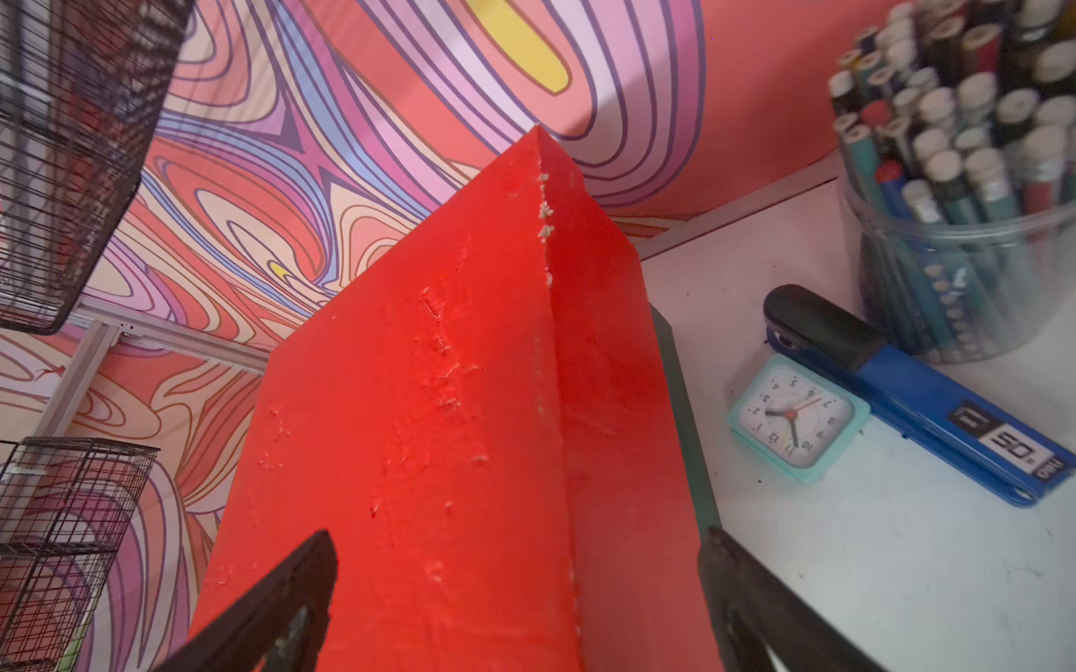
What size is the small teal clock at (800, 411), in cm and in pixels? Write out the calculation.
Actual size ≈ 6.1 cm
Endpoints: (768, 459), (824, 378)
Size in the image = sqrt((824 - 768)^2 + (459 - 378)^2) = 98 px
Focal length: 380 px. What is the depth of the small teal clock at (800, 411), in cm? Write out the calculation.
Depth = focal length * actual size / size in the image = 380 * 6.1 / 98 = 23.7 cm
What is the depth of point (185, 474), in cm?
62.8
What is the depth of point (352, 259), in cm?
49.2
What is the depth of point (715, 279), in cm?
34.4
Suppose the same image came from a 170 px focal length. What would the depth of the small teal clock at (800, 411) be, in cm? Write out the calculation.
Depth = focal length * actual size / size in the image = 170 * 6.1 / 98 = 10.6 cm
